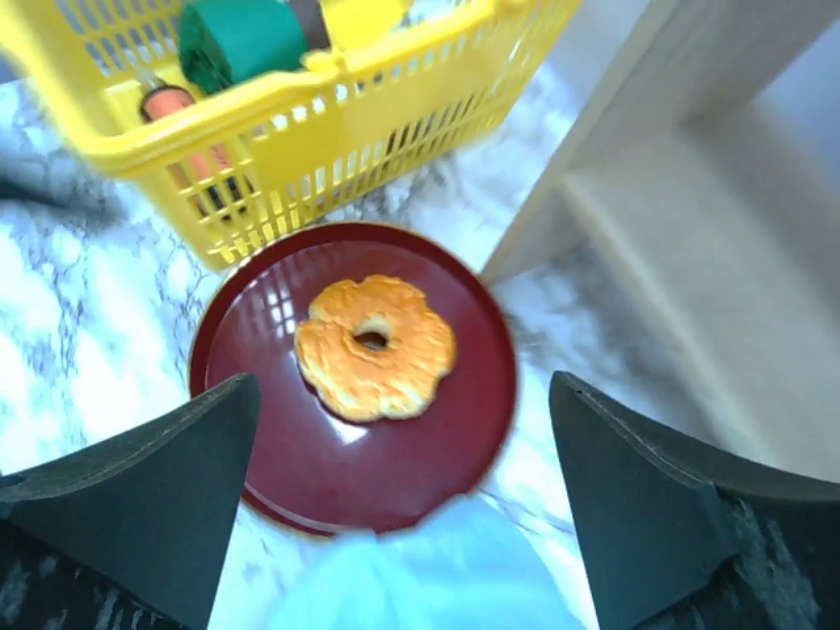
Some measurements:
Question: Checking alignment with the light-blue plastic bag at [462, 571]: does the arm go left or right?
Answer: Right.

Question: What's the remaining forward stroke to the light-blue plastic bag (cm)? Round it. Say it as you would aloud.
Answer: One centimetre.

